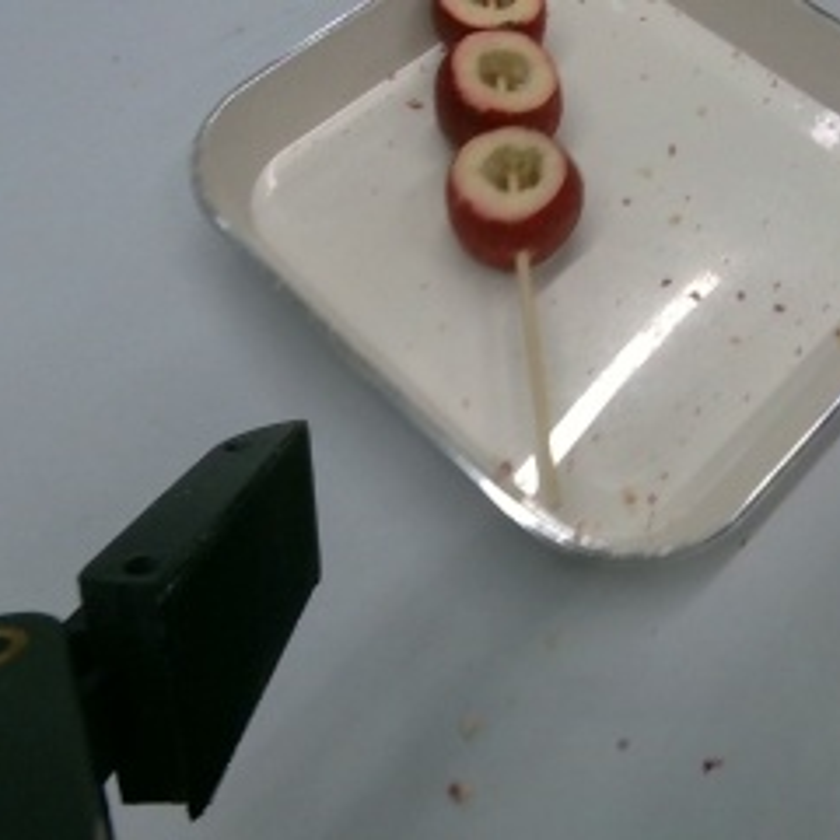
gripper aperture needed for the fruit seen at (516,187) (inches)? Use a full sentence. A gripper closing on the fruit seen at (516,187) needs an opening of about 1.2 in.
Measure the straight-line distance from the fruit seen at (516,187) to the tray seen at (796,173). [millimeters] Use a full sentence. The distance separating the fruit seen at (516,187) and the tray seen at (796,173) is roughly 75 mm.
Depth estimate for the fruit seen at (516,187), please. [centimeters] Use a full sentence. In camera coordinates, the fruit seen at (516,187) has a depth of 17.1 cm.
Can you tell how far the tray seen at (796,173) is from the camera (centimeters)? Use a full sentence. The z-distance from the camera to the tray seen at (796,173) is 19.3 cm.
